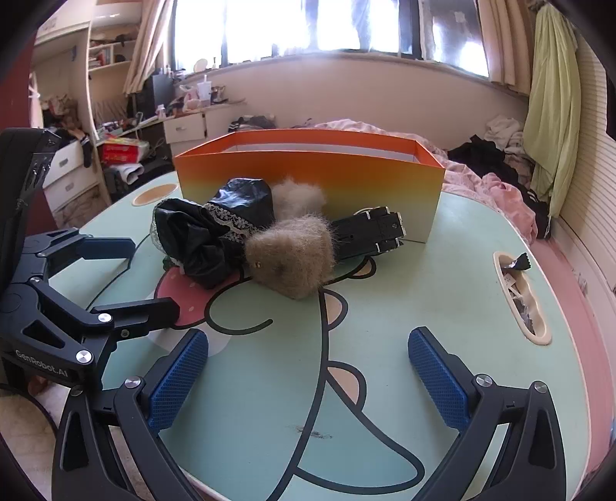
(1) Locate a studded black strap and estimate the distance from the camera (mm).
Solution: (369, 231), 154mm
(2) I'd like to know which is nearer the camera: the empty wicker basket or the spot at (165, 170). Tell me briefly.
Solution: The camera can't see the empty wicker basket from here.
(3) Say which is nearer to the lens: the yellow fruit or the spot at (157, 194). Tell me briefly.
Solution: I don't see any yellow fruit in this image.
